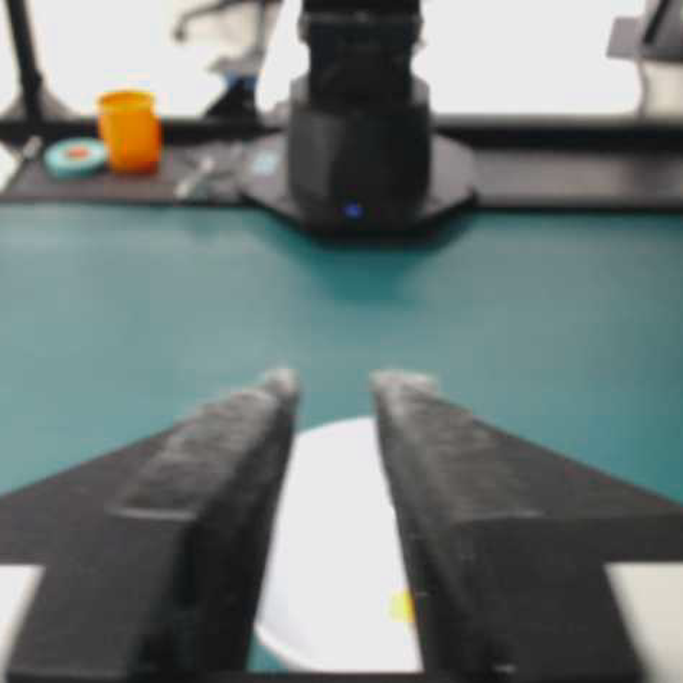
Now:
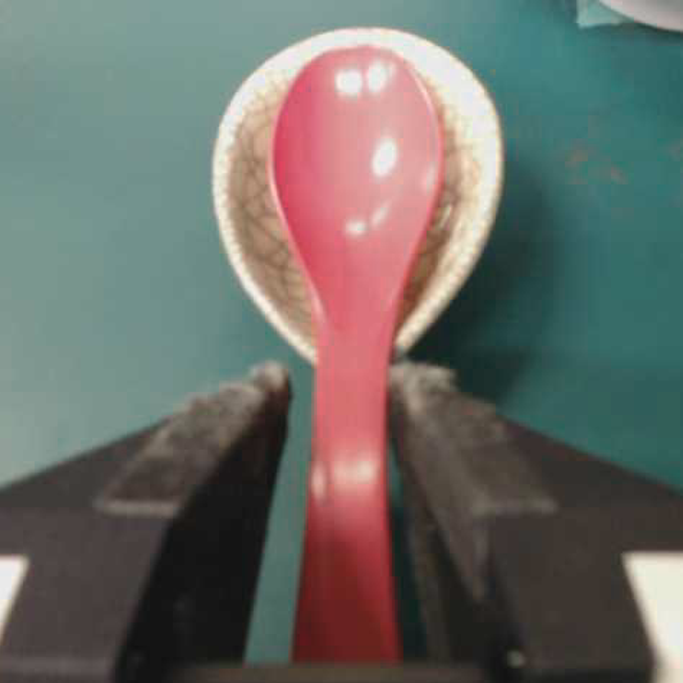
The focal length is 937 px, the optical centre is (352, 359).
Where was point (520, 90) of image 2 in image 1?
out of view
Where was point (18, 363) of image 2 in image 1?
out of view
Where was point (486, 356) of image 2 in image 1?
out of view
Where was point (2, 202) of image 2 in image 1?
out of view
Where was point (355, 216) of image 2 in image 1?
out of view
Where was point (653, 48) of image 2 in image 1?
out of view
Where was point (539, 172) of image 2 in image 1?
out of view
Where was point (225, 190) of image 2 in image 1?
out of view
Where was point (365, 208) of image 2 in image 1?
out of view
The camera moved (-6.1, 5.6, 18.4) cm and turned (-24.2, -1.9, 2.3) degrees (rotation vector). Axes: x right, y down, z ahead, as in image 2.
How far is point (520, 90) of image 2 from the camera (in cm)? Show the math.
In image 1: out of view, so can't triangulate
Depth ≈ 25.7 cm
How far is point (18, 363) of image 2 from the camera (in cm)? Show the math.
In image 1: out of view, so can't triangulate
Depth ≈ 21.6 cm
